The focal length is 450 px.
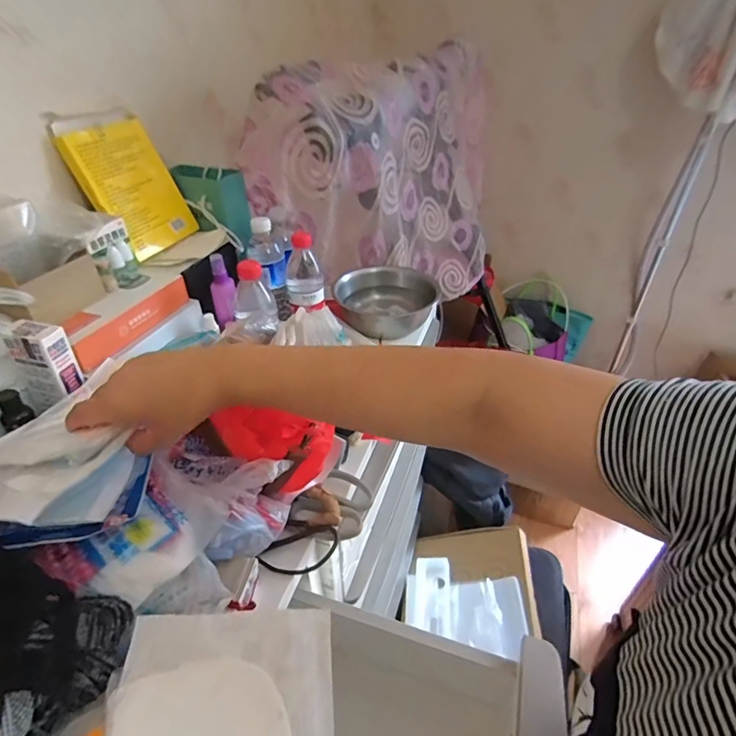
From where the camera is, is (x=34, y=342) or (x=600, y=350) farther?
(x=600, y=350)

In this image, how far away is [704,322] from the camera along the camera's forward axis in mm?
1707

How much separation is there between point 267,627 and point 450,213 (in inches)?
43.54

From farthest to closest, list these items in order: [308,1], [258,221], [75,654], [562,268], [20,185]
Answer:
[562,268], [308,1], [258,221], [20,185], [75,654]

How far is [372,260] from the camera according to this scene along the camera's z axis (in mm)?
921

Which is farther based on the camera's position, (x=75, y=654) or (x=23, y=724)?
(x=75, y=654)

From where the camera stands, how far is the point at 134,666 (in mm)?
319

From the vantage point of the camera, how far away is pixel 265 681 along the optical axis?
0.310 m

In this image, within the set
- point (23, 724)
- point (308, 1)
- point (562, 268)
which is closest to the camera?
point (23, 724)

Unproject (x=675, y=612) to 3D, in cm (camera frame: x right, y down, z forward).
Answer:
(17.1, 13.6, 24.9)

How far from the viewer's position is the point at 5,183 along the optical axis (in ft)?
1.754

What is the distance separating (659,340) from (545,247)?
61.0 centimetres

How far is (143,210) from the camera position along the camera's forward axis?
0.691 meters

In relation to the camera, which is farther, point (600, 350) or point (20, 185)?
point (600, 350)

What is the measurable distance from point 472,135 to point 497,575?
4.048 feet

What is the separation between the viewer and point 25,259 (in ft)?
1.760

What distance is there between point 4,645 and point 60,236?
46.1 centimetres

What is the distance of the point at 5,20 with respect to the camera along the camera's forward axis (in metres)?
0.510

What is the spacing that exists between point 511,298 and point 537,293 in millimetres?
99

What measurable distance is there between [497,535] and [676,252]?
1.162 m

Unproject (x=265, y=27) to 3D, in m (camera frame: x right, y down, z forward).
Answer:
(-0.222, -0.736, 0.963)

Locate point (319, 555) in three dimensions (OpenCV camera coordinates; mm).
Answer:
(-58, 224, 534)

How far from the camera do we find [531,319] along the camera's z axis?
1.837m
